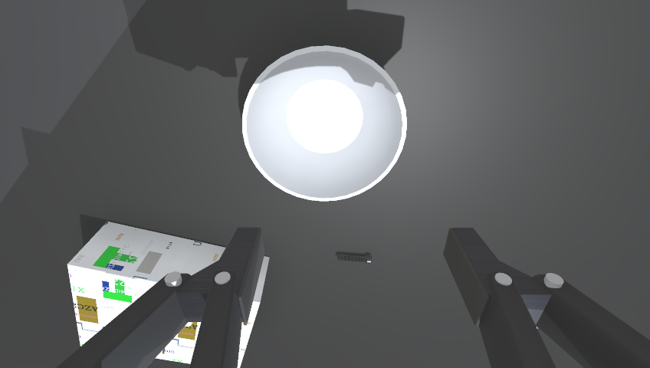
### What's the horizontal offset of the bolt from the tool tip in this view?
1.8 cm to the right

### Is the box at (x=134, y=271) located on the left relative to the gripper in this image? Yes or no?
yes

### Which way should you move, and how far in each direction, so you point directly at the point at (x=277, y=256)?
6.0 cm to the left, then 14.4 cm down

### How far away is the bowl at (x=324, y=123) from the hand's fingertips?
13.7 cm

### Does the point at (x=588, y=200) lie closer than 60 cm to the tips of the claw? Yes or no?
yes

